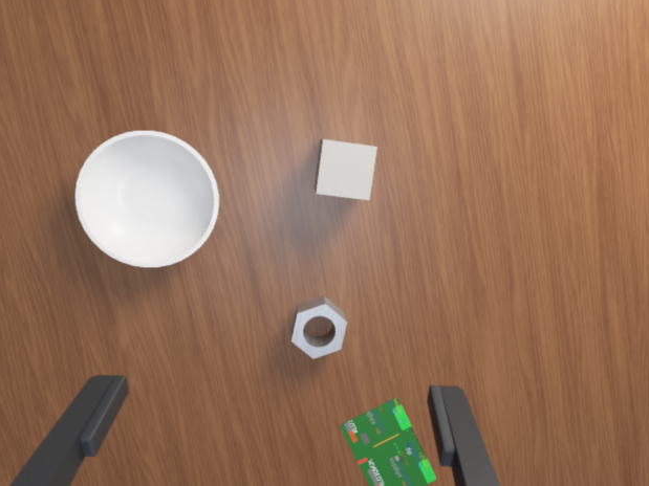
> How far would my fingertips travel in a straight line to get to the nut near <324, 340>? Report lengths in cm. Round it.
28 cm
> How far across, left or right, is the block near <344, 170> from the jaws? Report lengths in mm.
Right 16 mm
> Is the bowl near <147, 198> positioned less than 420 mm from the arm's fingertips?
Yes
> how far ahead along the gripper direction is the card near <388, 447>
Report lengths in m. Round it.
0.20 m
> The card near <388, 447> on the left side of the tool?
No
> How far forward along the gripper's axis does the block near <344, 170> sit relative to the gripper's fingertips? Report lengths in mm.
230 mm
